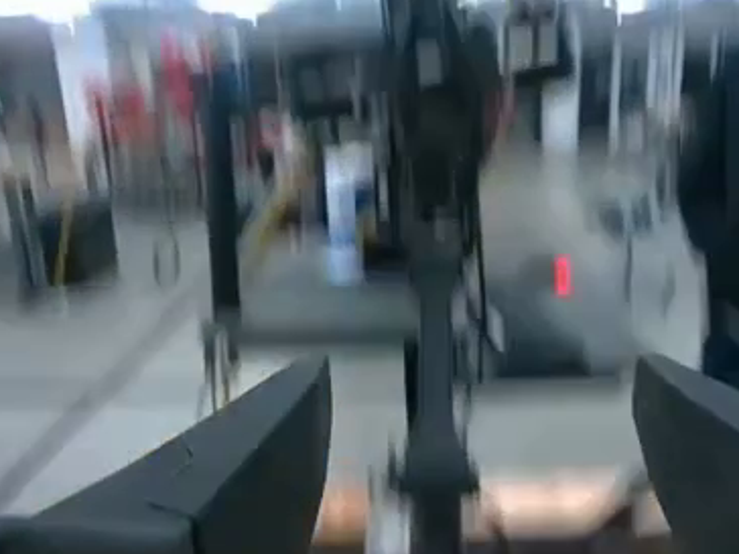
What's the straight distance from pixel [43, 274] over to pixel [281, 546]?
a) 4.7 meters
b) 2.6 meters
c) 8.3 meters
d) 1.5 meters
a) 4.7 meters
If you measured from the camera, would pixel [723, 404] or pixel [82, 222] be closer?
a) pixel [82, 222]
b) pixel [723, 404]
b) pixel [723, 404]
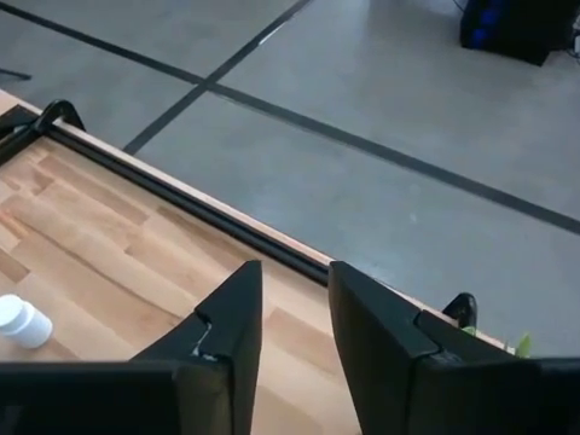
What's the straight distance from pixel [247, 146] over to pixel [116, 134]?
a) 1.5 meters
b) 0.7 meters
b) 0.7 meters
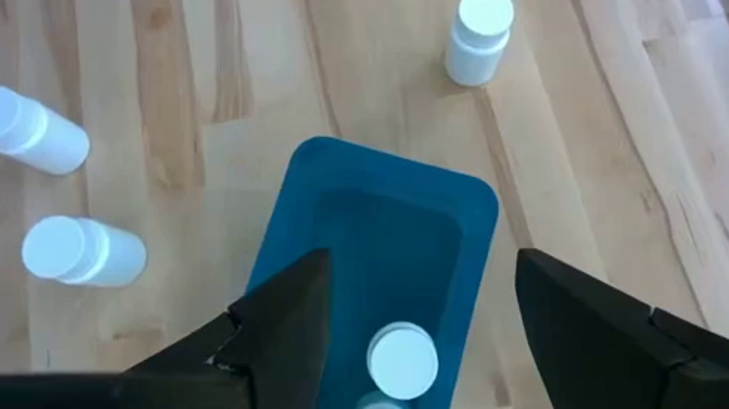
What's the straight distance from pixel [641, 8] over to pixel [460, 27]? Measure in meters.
0.2 meters
